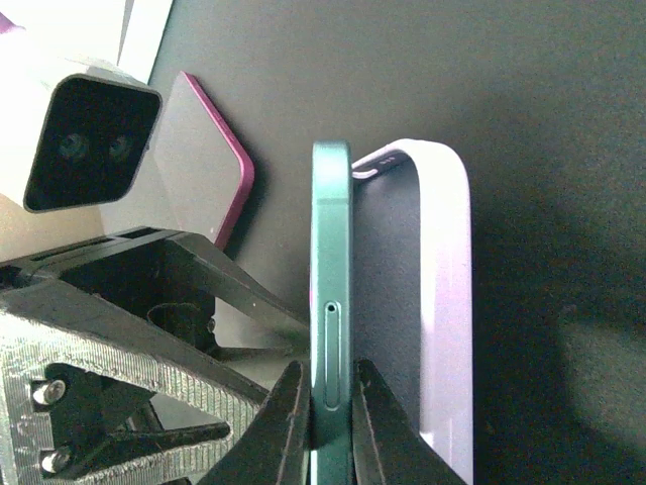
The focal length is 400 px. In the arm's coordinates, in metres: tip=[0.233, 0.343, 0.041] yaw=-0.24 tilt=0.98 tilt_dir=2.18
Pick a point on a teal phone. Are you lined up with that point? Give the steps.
Teal phone: pixel (330, 457)
Spot straight below the gripper: (420, 363)
Offset right in the picture ≈ 0.018 m (as if seen from straight overhead; perspective puts the point's pixel left of the landing spot)
Offset up in the picture ≈ -0.009 m
Picture right, in the arm's axes = (cos(yaw), sin(yaw)) = (cos(-0.24), sin(-0.24)) = (0.971, -0.238)
Picture up, in the arm's axes = (-sin(yaw), cos(yaw)) = (0.238, 0.971)
Move = offset right × picture right + offset up × picture up = 0.018 × (0.971, -0.238) + (-0.009) × (0.238, 0.971) = (0.015, -0.013) m
Goal = tip + move = (0.233, 0.343) + (0.015, -0.013) = (0.248, 0.330) m
Length of the move = √(0.015² + (-0.013)²) = 0.01985 m
Lined up (within 0.02 m)? 0.01985 < 0.02, so yes
